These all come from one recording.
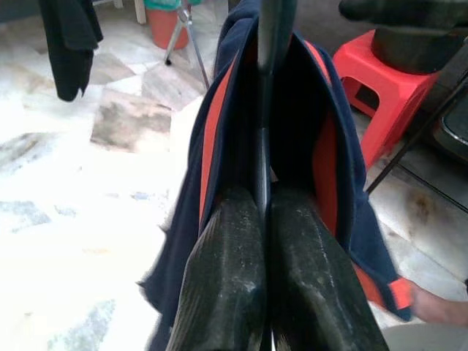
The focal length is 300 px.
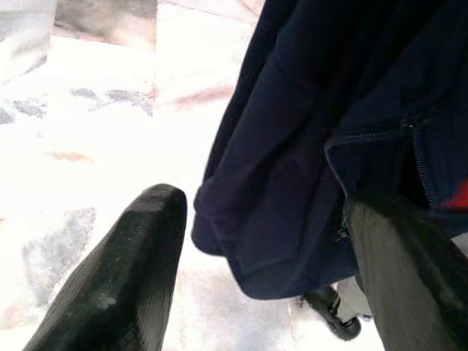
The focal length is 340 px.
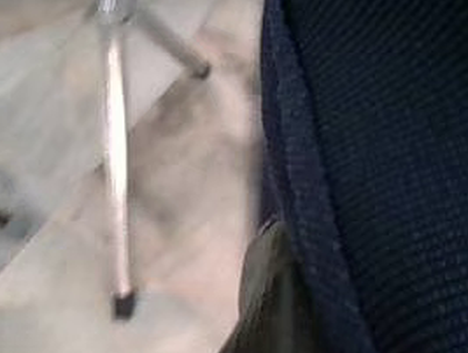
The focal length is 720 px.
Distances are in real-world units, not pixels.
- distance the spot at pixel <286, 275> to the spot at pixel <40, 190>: 98.3 cm.
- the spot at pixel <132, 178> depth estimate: 101.3 cm.
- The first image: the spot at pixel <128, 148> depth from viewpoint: 111.3 cm.
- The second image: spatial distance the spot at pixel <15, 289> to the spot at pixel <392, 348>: 84.2 cm.
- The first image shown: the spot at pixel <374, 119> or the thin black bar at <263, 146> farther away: The spot at pixel <374, 119>.
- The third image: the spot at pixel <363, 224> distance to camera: 6.1 cm.
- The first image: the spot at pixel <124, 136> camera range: 114.9 cm.
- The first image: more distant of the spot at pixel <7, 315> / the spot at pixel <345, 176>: The spot at pixel <7, 315>.
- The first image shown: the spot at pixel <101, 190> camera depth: 99.4 cm.
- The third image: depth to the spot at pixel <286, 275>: 6.5 cm.
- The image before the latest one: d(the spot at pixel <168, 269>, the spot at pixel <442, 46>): 10.3 cm.
